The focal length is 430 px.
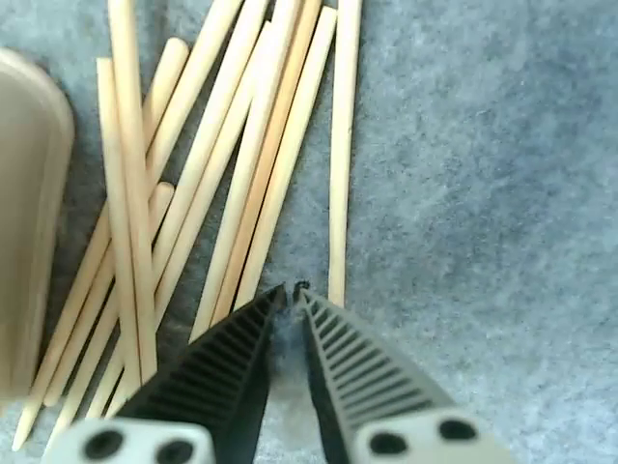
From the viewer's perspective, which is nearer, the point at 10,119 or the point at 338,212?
the point at 10,119

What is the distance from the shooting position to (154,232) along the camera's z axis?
14.2cm

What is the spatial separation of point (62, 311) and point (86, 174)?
0.056 m

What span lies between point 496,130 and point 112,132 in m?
0.111

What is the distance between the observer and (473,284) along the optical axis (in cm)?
15.8

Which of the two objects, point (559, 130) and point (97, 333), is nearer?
point (559, 130)

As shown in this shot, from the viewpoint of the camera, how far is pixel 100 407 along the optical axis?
0.178m

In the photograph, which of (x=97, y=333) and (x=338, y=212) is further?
(x=97, y=333)

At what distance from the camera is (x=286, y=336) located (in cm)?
12.6

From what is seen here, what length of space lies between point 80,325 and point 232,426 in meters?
0.102

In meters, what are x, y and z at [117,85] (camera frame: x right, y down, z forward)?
(-0.051, -0.039, 0.116)

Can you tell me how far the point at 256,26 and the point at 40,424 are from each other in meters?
0.189

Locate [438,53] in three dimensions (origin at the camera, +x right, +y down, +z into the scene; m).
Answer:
(0.035, -0.049, 0.119)

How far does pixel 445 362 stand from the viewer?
17.7cm

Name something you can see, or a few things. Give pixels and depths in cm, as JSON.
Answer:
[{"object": "loose chopsticks", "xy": [246, 174], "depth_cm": 12.9}, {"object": "counter", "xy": [483, 145], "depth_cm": 13.2}]

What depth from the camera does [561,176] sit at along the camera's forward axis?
137mm

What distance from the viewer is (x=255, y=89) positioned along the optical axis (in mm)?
118

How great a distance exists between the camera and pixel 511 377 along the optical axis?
182mm
